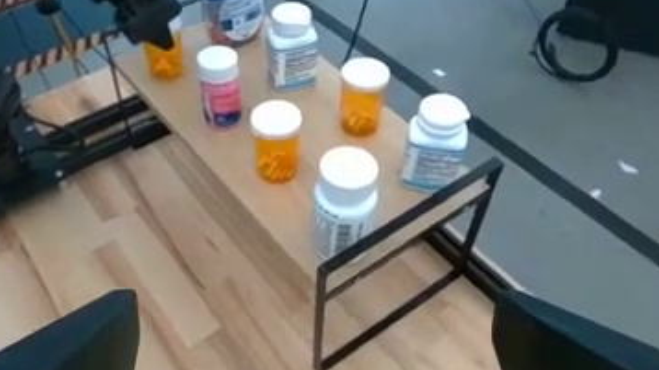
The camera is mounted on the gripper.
<question>how far the white cap at x=277, y=116 from gripper fingers
Give it in millimeters.</question>
<answer>432 mm</answer>
